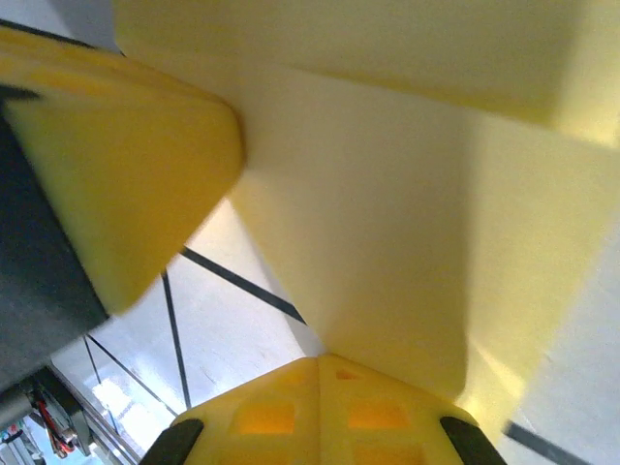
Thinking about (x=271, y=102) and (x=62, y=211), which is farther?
(x=271, y=102)

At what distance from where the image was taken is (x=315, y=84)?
0.064m

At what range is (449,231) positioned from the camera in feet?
0.197

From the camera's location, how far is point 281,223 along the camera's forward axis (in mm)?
83

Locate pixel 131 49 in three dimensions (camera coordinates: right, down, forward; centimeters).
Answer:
(-4.2, -4.4, 8.9)

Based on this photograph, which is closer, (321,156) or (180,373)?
(321,156)

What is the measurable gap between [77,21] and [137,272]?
8.2 cm

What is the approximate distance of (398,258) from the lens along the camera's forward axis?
6.8 cm

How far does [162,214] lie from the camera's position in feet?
0.202

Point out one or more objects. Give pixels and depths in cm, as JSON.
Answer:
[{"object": "paper", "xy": [387, 223], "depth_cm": 6.6}]

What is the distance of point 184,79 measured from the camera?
0.271 ft

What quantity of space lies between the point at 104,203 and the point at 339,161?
38 mm

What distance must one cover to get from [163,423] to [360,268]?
17.3 cm

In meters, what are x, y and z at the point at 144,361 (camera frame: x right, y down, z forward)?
(-0.075, 0.057, 0.174)

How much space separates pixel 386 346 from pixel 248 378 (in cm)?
5.8

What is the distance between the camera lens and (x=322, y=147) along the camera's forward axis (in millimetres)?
68

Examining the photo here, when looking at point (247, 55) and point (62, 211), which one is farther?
point (247, 55)

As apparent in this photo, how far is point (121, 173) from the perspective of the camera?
53 millimetres
